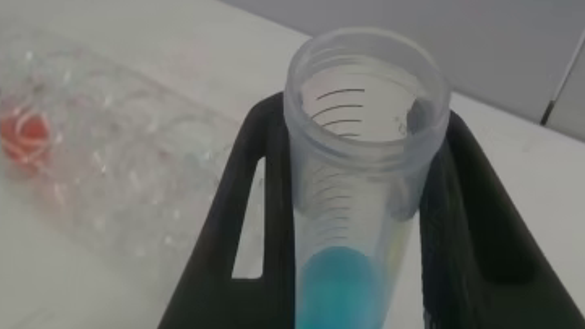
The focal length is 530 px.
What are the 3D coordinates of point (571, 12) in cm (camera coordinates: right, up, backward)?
(18.0, 9.8, -32.8)

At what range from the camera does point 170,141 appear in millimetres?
334

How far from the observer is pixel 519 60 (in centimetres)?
37.2

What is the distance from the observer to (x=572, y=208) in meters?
0.344

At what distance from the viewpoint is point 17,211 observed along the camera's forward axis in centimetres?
34.4

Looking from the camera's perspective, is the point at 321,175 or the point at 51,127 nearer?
the point at 321,175

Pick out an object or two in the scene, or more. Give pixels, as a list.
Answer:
- tube (355,230)

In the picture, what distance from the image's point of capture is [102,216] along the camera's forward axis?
0.337m

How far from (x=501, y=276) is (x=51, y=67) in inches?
12.69

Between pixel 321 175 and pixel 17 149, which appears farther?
pixel 17 149

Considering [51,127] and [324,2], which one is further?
[324,2]

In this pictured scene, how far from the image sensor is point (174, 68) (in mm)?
442

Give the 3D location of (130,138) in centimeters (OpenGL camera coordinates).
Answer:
(-9.9, 1.6, -32.4)

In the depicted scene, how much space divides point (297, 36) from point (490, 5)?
17.6 centimetres

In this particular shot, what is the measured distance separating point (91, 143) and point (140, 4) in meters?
0.234

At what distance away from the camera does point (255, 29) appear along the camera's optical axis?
0.477m

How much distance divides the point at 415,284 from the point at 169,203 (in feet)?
0.512

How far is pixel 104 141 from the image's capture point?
0.322 metres
